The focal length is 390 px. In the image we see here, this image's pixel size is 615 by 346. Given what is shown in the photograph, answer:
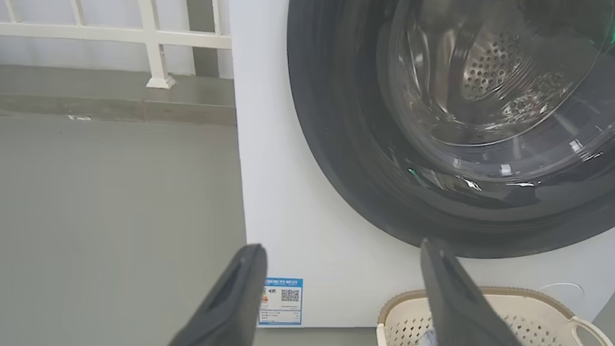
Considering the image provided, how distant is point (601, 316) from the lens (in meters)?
0.640

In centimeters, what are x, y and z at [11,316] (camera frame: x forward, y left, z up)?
(63.0, 44.3, -21.8)

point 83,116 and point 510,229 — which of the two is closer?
point 510,229

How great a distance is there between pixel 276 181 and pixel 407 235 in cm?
16.6

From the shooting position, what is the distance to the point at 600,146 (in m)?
0.418

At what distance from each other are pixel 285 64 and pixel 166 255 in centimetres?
50.1

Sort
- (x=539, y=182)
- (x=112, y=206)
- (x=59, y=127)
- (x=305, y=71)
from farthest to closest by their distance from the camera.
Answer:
(x=59, y=127)
(x=112, y=206)
(x=539, y=182)
(x=305, y=71)

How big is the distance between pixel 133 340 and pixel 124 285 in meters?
0.116

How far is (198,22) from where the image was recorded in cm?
112.5

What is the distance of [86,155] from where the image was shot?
1.039m

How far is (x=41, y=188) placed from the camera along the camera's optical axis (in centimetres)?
91.3

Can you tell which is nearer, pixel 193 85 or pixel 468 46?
pixel 468 46

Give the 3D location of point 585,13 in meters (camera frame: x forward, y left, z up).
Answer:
(0.382, -0.291, 0.168)

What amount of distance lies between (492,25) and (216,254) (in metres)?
0.592

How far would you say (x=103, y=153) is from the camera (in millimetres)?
1049

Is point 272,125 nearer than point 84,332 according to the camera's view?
Yes

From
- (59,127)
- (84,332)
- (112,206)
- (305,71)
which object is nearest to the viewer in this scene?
(305,71)

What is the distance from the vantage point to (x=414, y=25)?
0.390 m

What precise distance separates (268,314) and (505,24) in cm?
48.7

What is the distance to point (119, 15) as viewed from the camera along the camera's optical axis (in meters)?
1.163

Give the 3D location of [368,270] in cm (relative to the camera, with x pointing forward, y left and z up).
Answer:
(53.1, -8.5, -13.5)

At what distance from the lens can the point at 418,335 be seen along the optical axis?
0.543 metres

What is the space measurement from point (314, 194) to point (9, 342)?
50.0 centimetres
